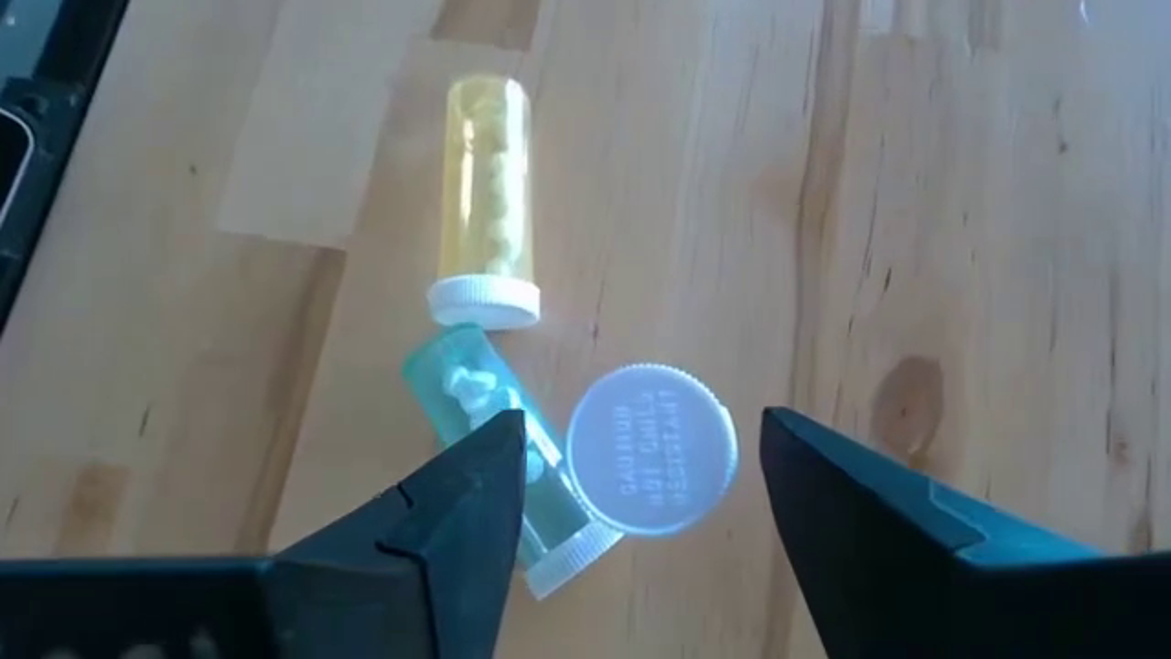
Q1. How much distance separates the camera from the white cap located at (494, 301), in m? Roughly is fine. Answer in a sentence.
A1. From where the picture was taken, the white cap located at (494, 301) is about 0.14 m away.

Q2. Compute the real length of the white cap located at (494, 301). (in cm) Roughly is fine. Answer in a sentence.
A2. The length of the white cap located at (494, 301) is about 3 cm.

